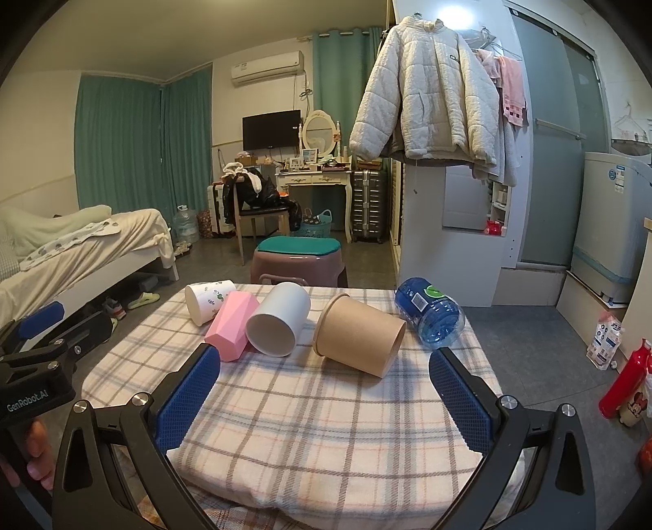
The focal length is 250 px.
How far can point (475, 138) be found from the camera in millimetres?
748

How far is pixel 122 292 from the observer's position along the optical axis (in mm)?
1462

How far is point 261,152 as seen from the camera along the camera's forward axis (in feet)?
8.771

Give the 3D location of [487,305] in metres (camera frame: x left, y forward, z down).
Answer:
(-0.987, 1.295, 0.191)

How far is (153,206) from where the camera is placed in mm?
2914

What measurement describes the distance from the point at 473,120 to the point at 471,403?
107.5 centimetres

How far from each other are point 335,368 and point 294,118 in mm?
2836

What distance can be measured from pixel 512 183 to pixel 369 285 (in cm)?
108.7

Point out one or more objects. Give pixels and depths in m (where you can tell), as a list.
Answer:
- blue water bottle (430,312)
- pink faceted cup (232,326): 0.310 m
- white patterned cup (207,300): 0.373 m
- plain white cup (278,320): 0.301 m
- brown paper cup (358,335): 0.265 m

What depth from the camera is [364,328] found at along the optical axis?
267 millimetres

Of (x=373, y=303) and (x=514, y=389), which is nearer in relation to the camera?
(x=373, y=303)

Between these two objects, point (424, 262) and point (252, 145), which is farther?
point (252, 145)

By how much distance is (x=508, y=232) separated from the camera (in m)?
1.124

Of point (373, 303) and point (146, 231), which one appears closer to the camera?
point (373, 303)

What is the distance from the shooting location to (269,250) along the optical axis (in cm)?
88.8

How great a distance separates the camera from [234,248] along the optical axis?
7.973 ft

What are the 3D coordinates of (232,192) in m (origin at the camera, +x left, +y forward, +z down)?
(0.716, 1.773, -0.628)

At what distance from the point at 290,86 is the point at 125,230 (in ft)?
7.655
